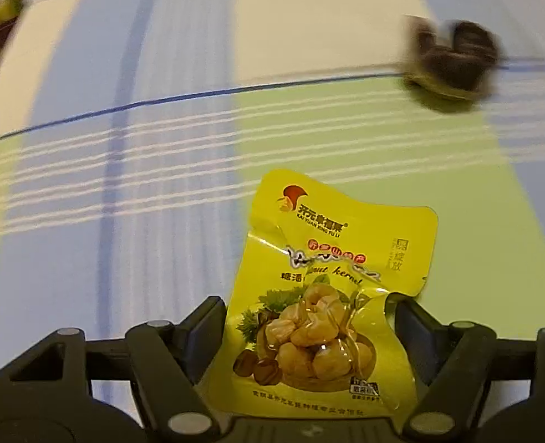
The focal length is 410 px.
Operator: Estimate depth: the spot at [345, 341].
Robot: 0.137 meters
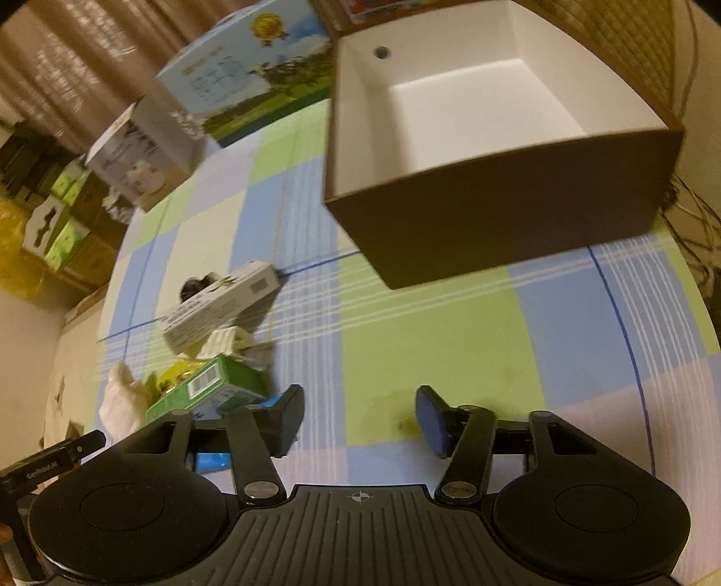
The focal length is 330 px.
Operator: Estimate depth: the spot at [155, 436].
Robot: 0.074 meters
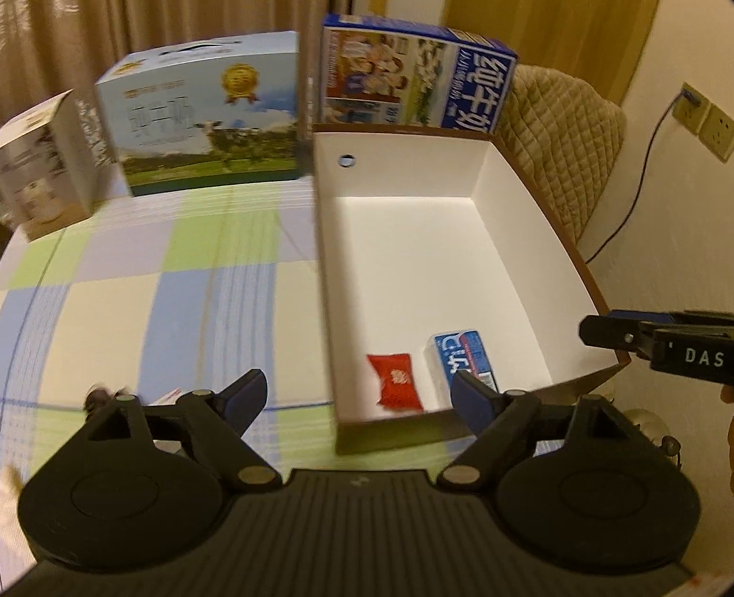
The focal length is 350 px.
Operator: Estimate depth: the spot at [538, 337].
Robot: 0.369 meters
